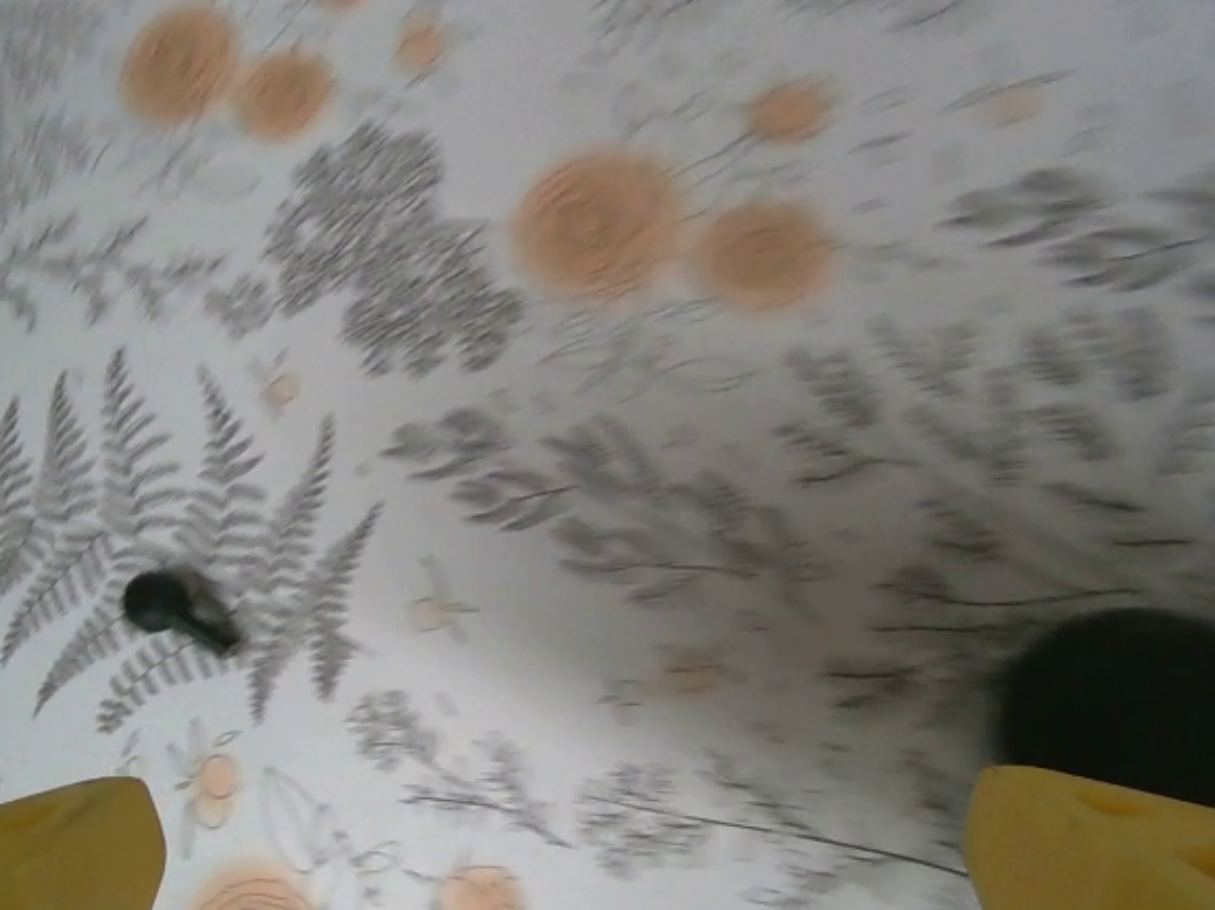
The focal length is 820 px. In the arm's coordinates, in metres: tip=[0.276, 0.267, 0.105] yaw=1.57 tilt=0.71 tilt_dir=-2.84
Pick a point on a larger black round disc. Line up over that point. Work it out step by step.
Larger black round disc: at (1111, 700)
Where the gripper would land: (660, 757)
Gap right in the picture ≈ 0.084 m
Gap up in the picture ≈ 0.011 m
Picture right, in the arm's axes = (cos(yaw), sin(yaw)) = (cos(1.57), sin(1.57)) = (0.001, 1.000)
Picture up, in the arm's axes = (-sin(yaw), cos(yaw)) = (-1.000, 0.001)
Move = gap right * picture right + gap up * picture up = 0.084 * (0.001, 1.000) + 0.011 * (-1.000, 0.001) = (-0.011, 0.084) m
New position = tip + move = (0.276, 0.267) + (-0.011, 0.084) = (0.265, 0.351) m
Distance to move = sqrt((-0.011)^2 + 0.084^2) = 0.085 m
Lined up before moving (within 0.02 m)? 0.085 >= 0.02, so no
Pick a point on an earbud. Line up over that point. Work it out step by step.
Earbud: at (178, 608)
Where the gripper would land: (660, 757)
Gap right in the picture ≈ -0.117 m
Gap up in the picture ≈ 0.036 m
Picture right, in the arm's axes = (cos(yaw), sin(yaw)) = (cos(1.57), sin(1.57)) = (0.001, 1.000)
Picture up, in the arm's axes = (-sin(yaw), cos(yaw)) = (-1.000, 0.001)
Move = gap right * picture right + gap up * picture up = -0.117 * (0.001, 1.000) + 0.036 * (-1.000, 0.001) = (-0.036, -0.117) m
New position = tip + move = (0.276, 0.267) + (-0.036, -0.117) = (0.240, 0.150) m
Distance to move = sqrt((-0.036)^2 + (-0.117)^2) = 0.122 m
Lined up before moving (within 0.02 m)? 0.122 >= 0.02, so no
